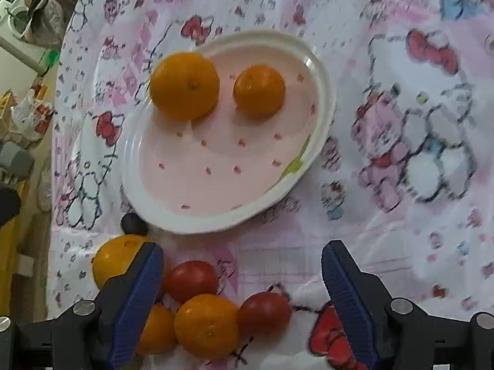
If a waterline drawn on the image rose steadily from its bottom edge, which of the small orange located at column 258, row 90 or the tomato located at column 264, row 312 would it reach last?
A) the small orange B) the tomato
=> A
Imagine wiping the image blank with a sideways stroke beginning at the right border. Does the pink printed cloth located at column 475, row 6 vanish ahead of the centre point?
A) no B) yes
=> B
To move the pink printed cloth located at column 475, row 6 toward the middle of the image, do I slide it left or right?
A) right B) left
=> B
